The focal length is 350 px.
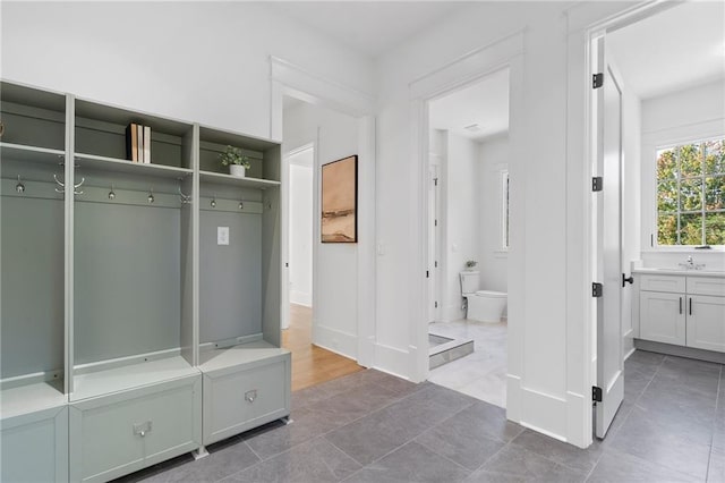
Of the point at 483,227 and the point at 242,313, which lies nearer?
the point at 242,313

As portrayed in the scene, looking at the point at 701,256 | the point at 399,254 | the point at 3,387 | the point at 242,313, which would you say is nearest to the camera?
the point at 3,387

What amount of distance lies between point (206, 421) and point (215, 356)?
0.38 m

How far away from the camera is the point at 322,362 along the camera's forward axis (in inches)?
142

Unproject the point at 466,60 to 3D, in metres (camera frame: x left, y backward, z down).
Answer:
(-0.80, -2.73, -1.40)

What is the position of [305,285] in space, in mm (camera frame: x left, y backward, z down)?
(1138, -7020, 868)

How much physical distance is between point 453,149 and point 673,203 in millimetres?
2886

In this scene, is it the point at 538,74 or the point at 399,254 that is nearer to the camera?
the point at 538,74

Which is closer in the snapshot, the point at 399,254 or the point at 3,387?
the point at 3,387

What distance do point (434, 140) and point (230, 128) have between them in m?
3.72

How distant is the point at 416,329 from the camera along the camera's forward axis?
10.2ft

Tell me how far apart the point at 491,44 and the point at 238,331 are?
277 cm

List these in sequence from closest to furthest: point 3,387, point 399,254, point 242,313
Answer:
point 3,387 < point 242,313 < point 399,254

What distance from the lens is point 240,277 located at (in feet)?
8.46

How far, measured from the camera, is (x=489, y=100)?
4.32 metres

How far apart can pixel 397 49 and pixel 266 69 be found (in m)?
1.29

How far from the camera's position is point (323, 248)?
4160 millimetres

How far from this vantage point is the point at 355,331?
12.1 feet

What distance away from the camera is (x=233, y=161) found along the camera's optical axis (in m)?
2.38

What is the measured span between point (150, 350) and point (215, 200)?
1043 mm

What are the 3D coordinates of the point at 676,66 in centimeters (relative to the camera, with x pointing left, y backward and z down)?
(-314, -352, -175)

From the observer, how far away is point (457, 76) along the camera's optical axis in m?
2.80

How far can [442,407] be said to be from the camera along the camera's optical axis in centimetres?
261
